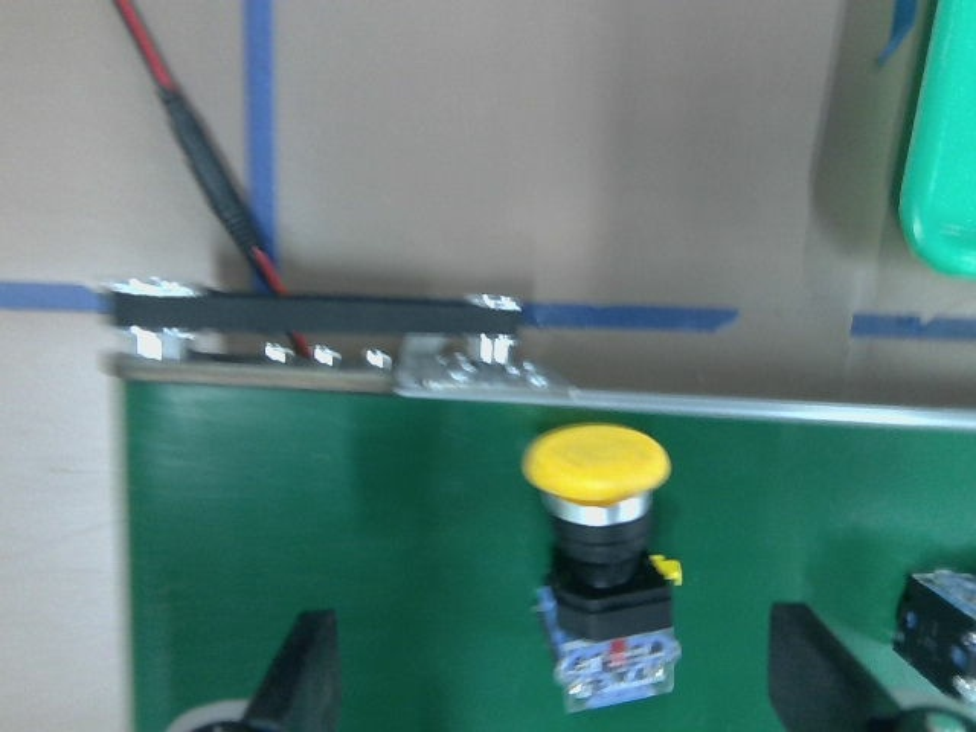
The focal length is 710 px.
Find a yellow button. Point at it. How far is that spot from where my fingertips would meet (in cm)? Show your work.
Where the fingertips would meet: at (546, 622), depth ≈ 16.0 cm
Yellow button: at (584, 464), depth ≈ 20.9 cm
Ahead = object depth − fingertip depth = 20.9 − 16.0 = 4.9 cm
Right of the fingertips ≈ 1.5 cm
Down from the fingertips ≈ -2.9 cm
Straight-line distance = √(ahead² + right² + down²) = √(4.9² + 1.5² + (-2.9)²) = 5.9 cm
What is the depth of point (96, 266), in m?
0.255
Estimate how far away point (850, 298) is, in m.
0.296
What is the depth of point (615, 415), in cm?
21.5
